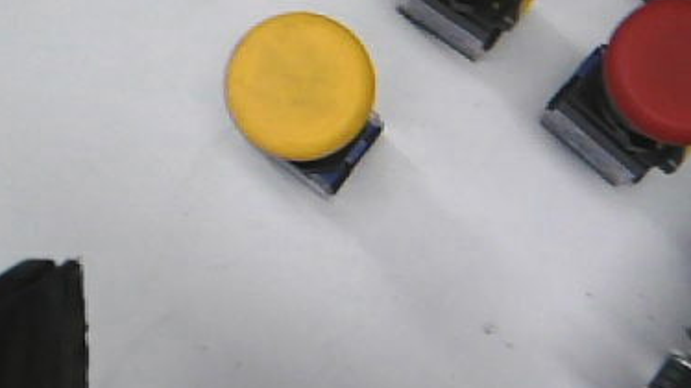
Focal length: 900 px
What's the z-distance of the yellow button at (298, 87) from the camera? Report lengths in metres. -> 0.228 metres.
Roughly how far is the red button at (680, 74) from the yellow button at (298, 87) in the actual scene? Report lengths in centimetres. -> 9.7 centimetres.
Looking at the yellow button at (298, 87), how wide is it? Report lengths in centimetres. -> 3.7 centimetres.
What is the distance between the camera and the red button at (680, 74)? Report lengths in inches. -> 9.1 inches.
